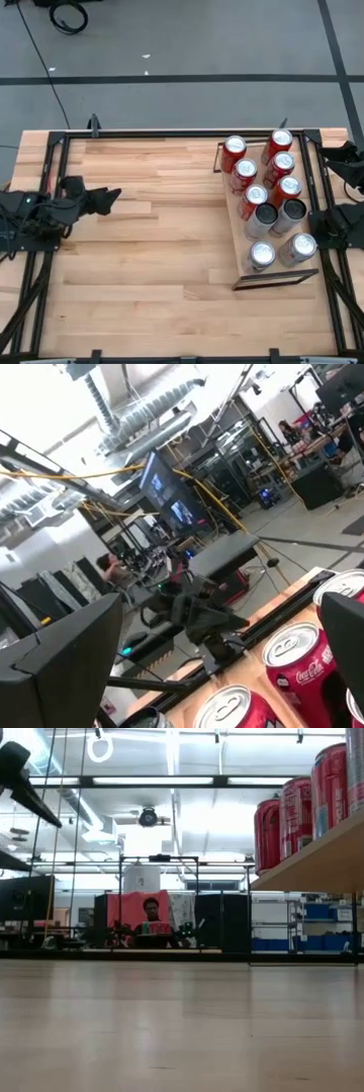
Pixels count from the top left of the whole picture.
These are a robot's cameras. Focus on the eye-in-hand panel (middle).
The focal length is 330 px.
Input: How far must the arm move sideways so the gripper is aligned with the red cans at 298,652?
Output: right by 7.2cm
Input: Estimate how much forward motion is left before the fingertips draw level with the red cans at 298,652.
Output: 11.9cm
